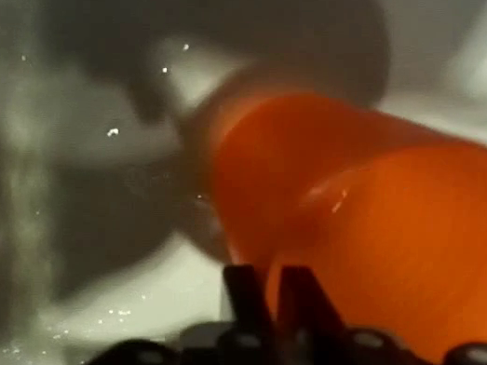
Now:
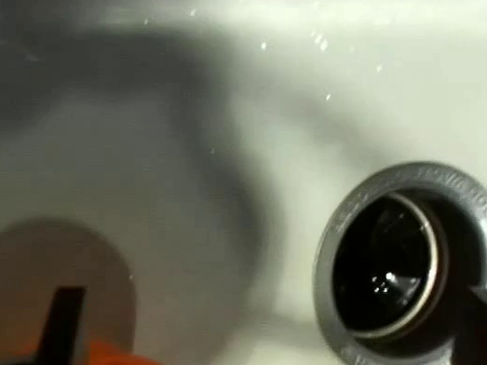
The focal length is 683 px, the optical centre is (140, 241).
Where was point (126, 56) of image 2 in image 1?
out of view
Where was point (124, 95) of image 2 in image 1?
out of view
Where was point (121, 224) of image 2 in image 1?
out of view
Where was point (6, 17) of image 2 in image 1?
out of view
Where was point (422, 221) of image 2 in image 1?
out of view
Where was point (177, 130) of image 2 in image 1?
out of view
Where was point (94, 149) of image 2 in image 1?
out of view
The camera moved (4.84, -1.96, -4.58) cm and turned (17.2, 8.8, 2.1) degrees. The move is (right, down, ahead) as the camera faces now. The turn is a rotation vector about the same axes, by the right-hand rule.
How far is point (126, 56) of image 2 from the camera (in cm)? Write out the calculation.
Same point in image 1: out of view, so can't triangulate
Estimated depth: about 29.4 cm
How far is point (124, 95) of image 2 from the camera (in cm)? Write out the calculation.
Same point in image 1: out of view, so can't triangulate
Estimated depth: about 29.6 cm
